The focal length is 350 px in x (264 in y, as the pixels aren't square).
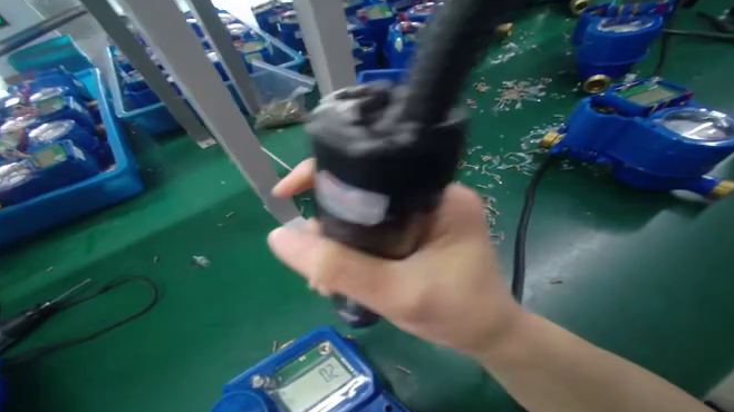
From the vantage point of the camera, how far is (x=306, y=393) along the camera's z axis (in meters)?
0.22

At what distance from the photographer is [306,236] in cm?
11.8

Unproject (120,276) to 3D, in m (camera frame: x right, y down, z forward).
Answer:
(-0.336, 0.129, 0.437)

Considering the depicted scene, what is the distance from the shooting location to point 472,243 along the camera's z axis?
0.14 meters

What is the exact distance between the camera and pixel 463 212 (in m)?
0.14

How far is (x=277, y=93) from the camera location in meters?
0.63

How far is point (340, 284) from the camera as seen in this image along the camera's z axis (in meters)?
0.11

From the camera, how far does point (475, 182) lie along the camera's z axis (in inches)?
19.21

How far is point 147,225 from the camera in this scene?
50.5 centimetres

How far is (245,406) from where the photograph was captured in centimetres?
20.5

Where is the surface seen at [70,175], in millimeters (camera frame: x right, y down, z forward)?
(-421, -58, 456)
